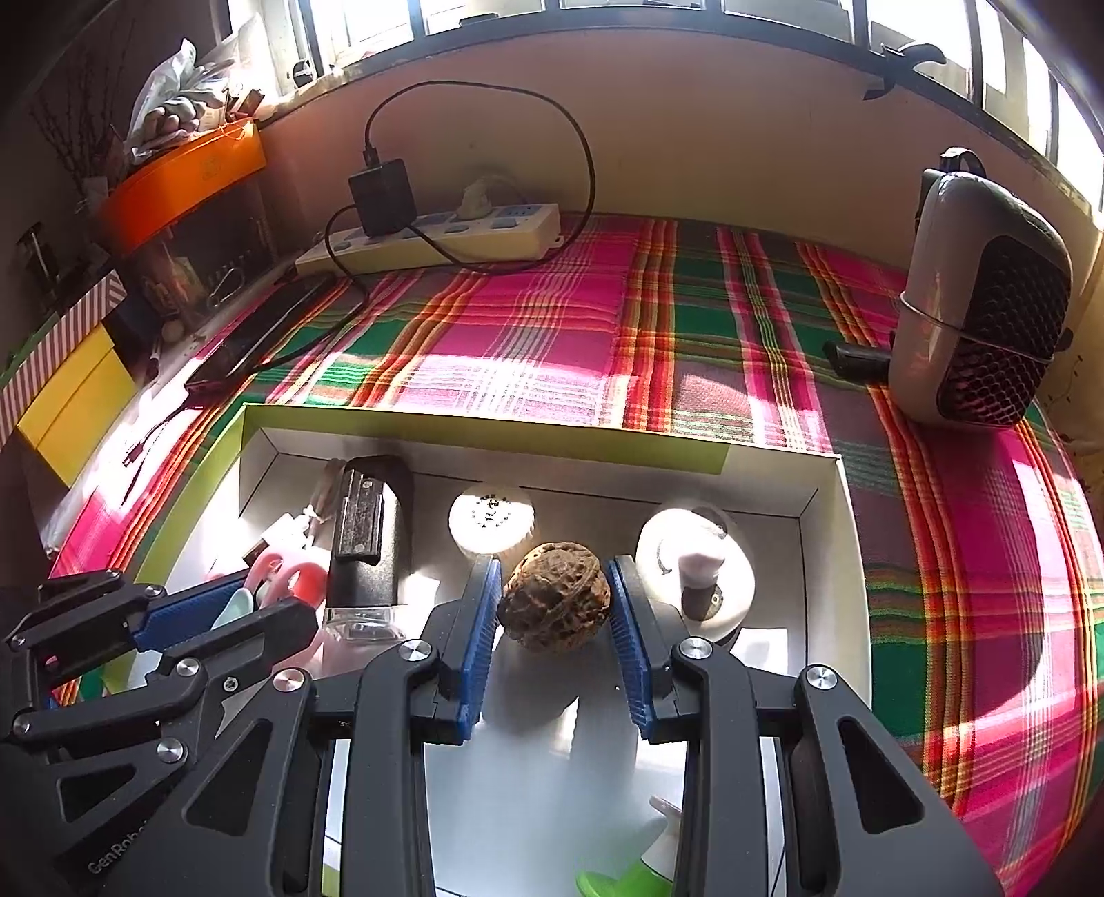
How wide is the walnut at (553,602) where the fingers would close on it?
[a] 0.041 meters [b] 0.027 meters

b

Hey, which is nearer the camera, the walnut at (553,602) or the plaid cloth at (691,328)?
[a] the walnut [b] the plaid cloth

a

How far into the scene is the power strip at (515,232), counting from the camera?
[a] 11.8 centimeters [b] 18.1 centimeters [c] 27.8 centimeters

c

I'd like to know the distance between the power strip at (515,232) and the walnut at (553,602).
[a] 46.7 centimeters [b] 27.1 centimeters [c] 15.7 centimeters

b

